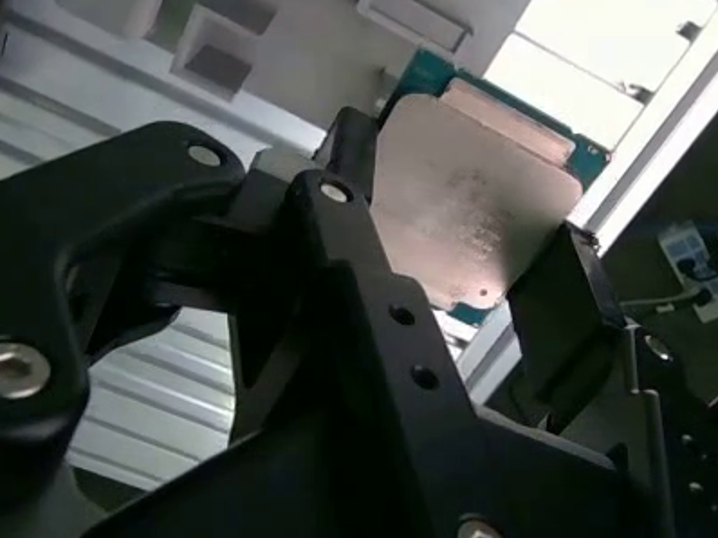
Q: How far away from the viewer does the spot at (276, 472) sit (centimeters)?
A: around 7.0 cm
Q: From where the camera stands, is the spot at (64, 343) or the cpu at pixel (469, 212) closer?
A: the spot at (64, 343)
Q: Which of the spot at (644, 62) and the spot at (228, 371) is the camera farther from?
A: the spot at (228, 371)
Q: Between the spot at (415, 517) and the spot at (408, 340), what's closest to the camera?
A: the spot at (415, 517)
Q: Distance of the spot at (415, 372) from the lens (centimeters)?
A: around 7.9 cm
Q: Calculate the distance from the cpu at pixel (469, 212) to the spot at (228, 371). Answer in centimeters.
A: around 39.4 cm
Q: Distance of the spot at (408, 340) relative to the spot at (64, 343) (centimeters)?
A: around 3.6 cm
